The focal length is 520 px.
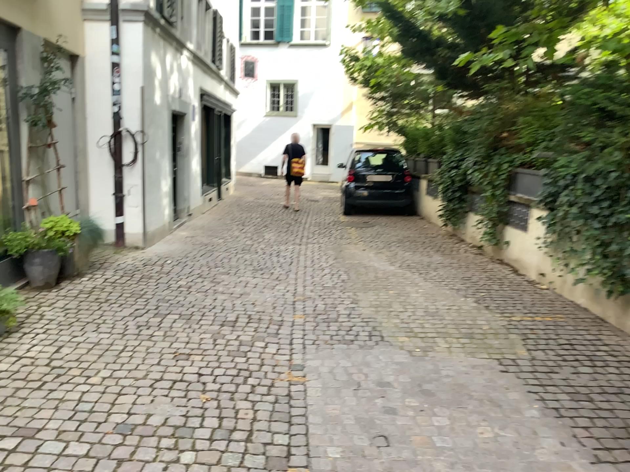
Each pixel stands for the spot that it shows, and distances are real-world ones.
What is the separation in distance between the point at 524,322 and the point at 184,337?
9.45 ft

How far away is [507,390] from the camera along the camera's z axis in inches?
126

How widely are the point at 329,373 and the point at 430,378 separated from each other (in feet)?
2.12

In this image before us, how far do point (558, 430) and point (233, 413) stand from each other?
1724 millimetres

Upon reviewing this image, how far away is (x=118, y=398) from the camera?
2889 mm

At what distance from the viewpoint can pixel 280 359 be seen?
3590 mm

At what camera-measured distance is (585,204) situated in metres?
4.74

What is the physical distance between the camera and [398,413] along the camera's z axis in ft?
9.50

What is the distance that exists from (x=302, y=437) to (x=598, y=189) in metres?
3.47

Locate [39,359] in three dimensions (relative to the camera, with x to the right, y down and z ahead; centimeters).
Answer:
(-169, 77, 327)

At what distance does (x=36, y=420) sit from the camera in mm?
2564

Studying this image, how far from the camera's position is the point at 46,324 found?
12.8ft

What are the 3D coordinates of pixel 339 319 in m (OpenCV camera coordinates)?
(0.25, 0.71, 4.47)

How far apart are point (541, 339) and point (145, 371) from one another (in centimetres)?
299

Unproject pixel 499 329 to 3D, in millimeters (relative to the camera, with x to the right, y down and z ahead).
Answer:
(1577, 775, 4340)

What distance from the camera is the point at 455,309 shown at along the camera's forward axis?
15.9ft

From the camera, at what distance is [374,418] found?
2.83m
